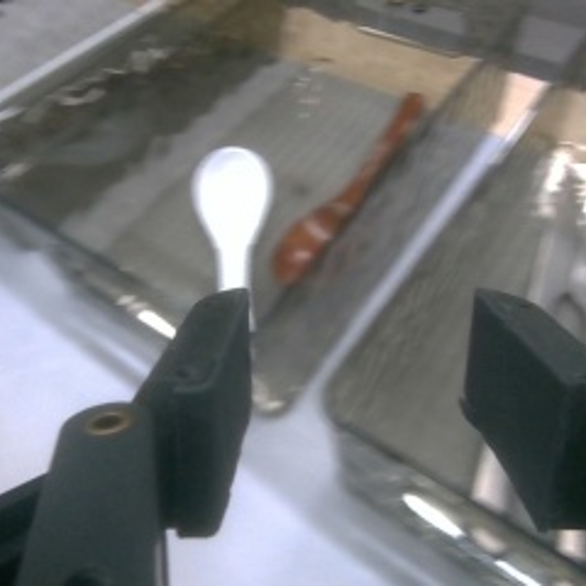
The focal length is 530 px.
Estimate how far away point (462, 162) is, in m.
0.314
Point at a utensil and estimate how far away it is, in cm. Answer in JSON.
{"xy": [230, 186], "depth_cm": 30.4}
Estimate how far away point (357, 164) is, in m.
0.331
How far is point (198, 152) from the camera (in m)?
0.343
